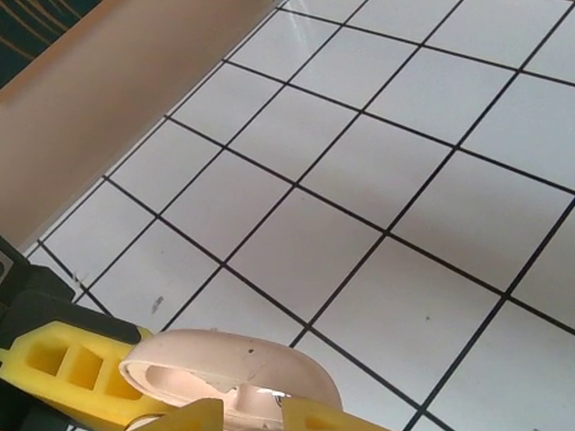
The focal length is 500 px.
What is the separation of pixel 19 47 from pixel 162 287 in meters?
0.30

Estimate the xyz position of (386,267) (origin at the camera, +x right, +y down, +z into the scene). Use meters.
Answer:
(0.076, 0.041, 0.398)

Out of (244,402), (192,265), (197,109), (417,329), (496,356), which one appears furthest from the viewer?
(197,109)

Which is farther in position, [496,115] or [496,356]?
[496,115]

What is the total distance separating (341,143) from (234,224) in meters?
0.13

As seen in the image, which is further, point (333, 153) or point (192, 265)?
point (333, 153)

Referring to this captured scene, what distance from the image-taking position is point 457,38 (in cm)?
52.0

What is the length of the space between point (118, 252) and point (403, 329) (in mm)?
279

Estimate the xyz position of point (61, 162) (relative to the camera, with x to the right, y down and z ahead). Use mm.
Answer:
(-271, -65, 585)

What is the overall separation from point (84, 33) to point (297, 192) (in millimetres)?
309

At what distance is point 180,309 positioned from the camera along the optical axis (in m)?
0.42

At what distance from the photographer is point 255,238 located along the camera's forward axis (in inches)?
17.63

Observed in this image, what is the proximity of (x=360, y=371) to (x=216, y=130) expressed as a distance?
303mm

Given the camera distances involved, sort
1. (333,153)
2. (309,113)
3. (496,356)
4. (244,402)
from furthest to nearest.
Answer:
(309,113), (333,153), (496,356), (244,402)

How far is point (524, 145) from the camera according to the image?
42.9 cm

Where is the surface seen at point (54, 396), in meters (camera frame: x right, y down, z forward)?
(-0.062, 0.048, 0.125)

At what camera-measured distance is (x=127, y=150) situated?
0.57 metres

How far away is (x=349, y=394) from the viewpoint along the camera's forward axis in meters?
0.35

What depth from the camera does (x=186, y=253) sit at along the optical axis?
18.04 inches

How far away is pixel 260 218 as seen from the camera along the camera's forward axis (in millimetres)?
460

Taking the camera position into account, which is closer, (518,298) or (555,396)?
(555,396)

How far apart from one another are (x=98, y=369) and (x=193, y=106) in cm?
48.1

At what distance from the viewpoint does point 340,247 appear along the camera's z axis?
1.377 ft
